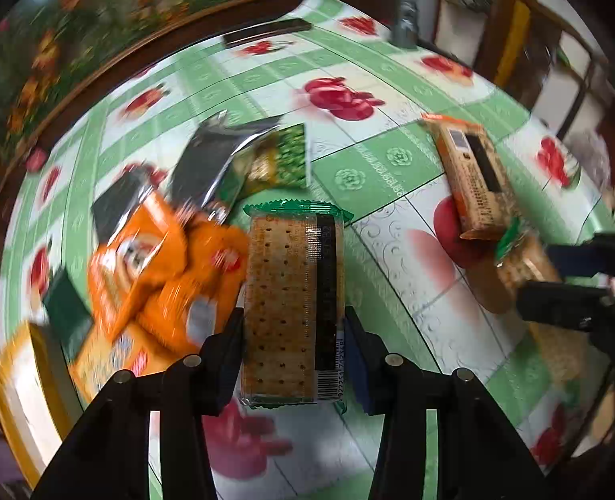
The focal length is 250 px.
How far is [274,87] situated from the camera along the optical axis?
22.4cm

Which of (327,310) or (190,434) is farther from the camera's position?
(327,310)

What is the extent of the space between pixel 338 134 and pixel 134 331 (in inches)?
8.12

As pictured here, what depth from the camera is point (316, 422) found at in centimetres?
11.1

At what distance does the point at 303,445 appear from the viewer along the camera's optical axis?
0.11 metres

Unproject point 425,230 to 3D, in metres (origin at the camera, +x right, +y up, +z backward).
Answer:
(0.078, 0.013, -0.150)

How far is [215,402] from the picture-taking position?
0.201ft

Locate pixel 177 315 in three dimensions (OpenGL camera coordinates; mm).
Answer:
(-69, -36, -116)

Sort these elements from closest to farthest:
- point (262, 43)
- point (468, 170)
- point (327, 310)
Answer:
point (327, 310) < point (468, 170) < point (262, 43)

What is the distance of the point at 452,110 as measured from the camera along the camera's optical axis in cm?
19.8

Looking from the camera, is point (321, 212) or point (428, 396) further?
point (321, 212)

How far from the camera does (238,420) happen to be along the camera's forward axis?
0.369 feet

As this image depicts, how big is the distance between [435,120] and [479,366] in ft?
0.62

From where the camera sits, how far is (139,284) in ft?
0.36

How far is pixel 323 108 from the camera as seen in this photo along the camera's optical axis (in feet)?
0.66

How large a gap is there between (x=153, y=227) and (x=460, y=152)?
21.8 cm

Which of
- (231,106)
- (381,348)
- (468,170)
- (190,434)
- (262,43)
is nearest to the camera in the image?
(190,434)

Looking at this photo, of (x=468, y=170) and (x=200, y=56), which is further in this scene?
(x=200, y=56)

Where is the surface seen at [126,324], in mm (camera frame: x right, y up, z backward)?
(-109, -46, -116)

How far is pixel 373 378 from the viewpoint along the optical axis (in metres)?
0.07

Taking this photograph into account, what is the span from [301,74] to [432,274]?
0.819ft

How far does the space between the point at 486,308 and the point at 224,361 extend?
15.4 cm

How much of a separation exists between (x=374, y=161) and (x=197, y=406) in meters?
0.18
